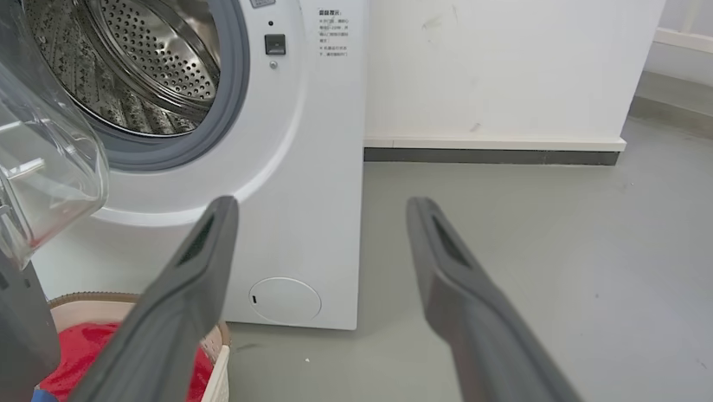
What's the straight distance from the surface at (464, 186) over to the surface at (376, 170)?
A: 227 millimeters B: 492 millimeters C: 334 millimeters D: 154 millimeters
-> A
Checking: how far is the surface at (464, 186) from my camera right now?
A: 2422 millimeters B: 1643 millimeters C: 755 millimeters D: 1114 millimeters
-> D
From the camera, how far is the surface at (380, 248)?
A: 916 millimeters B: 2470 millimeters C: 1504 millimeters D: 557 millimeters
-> A
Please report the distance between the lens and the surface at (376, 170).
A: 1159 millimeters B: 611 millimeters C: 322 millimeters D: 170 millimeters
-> A
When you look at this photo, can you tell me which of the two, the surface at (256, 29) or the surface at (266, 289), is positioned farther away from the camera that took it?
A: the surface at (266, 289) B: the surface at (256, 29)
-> A
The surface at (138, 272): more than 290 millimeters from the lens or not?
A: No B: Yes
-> B
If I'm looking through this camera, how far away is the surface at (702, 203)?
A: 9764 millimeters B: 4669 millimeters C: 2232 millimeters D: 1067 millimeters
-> D
